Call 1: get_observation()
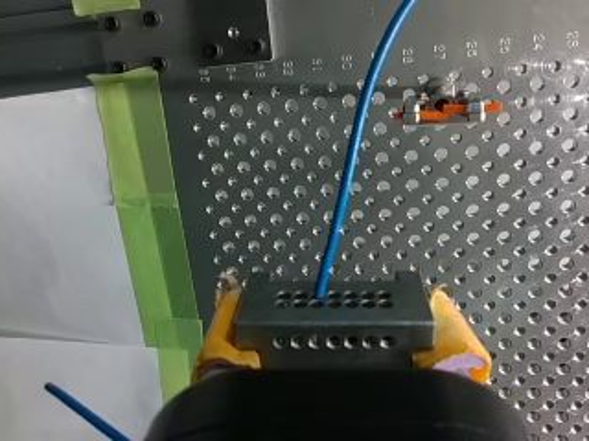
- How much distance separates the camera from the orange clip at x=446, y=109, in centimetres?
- Estimated at 21.0 centimetres.
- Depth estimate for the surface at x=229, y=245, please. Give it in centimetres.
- The surface at x=229, y=245 sits about 42.1 centimetres away.
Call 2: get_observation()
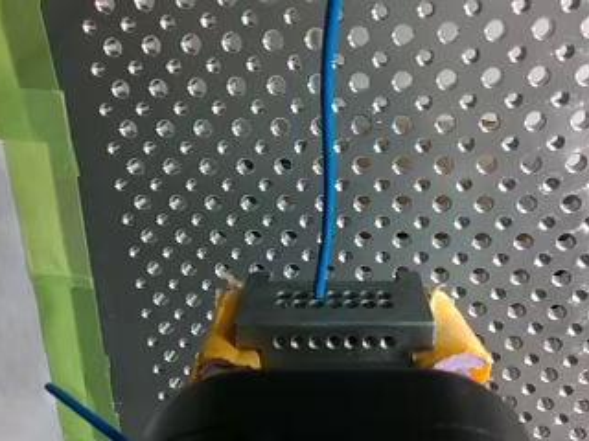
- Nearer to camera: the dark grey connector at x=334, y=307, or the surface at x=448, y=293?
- The nearer one is the dark grey connector at x=334, y=307.
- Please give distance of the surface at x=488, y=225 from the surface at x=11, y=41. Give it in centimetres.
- ~25.6 centimetres
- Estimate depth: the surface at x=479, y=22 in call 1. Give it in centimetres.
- 34.4 centimetres from the camera.
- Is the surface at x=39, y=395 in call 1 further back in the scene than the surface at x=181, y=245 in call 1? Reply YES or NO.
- YES
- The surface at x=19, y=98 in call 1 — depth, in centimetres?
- Approximately 43.0 centimetres.
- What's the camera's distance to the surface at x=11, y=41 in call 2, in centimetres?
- Maybe 28.8 centimetres.
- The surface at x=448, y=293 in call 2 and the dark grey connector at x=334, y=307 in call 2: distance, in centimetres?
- That's roughly 19.0 centimetres.
